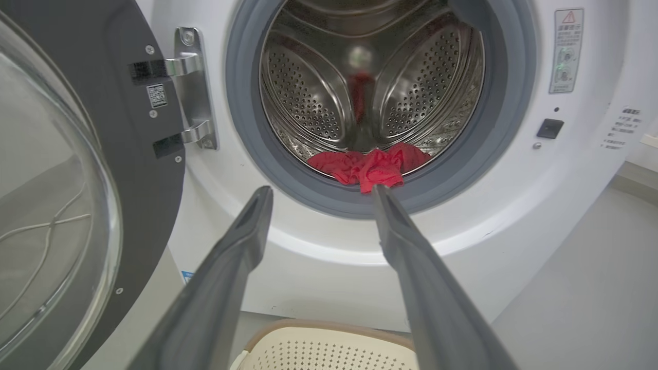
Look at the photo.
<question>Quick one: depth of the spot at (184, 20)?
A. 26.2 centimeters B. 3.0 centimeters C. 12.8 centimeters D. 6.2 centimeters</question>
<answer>A</answer>
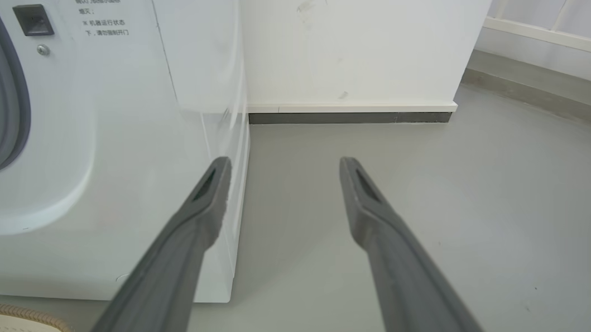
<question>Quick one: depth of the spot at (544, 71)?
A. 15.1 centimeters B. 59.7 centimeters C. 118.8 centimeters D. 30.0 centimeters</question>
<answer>C</answer>
